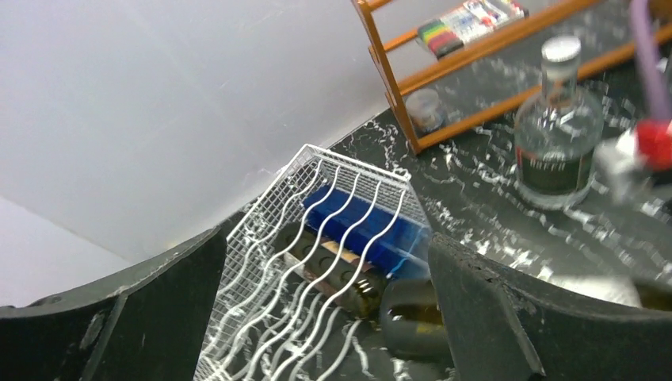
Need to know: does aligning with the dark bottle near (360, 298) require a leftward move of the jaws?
No.
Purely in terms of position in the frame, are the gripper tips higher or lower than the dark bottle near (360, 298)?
Higher.
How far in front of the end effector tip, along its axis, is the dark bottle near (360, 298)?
10.5 cm.
